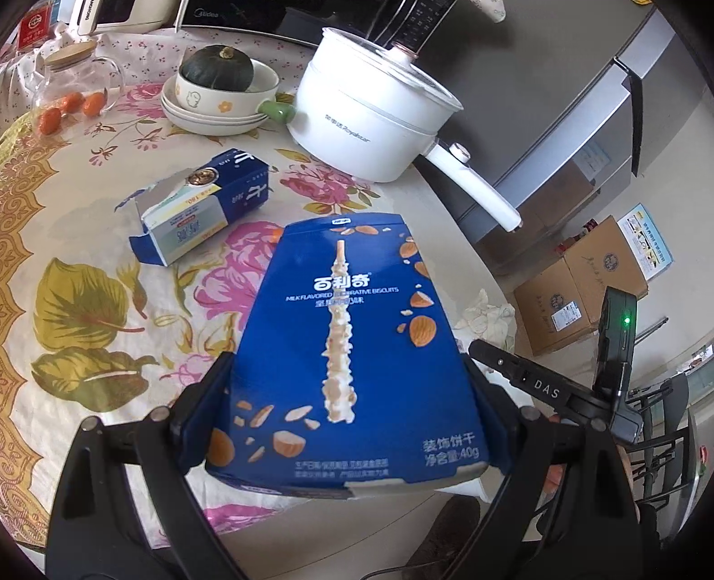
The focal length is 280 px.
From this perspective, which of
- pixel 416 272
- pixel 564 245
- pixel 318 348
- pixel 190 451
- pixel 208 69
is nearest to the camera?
pixel 190 451

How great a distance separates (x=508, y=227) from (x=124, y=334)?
0.53 meters

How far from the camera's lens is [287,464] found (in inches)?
2.78

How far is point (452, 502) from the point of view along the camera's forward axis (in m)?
0.52

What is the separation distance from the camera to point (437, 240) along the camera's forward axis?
414 millimetres

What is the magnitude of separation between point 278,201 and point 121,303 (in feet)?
0.65

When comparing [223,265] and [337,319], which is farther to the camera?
[223,265]

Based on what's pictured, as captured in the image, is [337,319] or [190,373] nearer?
[337,319]

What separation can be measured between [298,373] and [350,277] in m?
0.06

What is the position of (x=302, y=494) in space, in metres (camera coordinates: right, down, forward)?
(-0.016, 0.064, 0.068)

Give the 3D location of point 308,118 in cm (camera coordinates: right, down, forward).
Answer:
(-6.3, -22.8, 31.4)

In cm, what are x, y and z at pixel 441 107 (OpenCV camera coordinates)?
(11.1, -23.0, 28.4)

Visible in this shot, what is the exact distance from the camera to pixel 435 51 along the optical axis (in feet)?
1.74

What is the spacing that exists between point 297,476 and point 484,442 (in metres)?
0.06

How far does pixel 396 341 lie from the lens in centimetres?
10.7

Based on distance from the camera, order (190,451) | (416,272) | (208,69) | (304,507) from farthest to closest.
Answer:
1. (304,507)
2. (208,69)
3. (416,272)
4. (190,451)

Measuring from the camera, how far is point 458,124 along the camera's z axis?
1.794ft

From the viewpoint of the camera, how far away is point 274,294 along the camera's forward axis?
0.445 feet

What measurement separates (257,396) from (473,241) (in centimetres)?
59.3

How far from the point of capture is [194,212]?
0.615ft

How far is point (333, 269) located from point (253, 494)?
6.63 inches

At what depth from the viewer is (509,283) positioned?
1146 millimetres
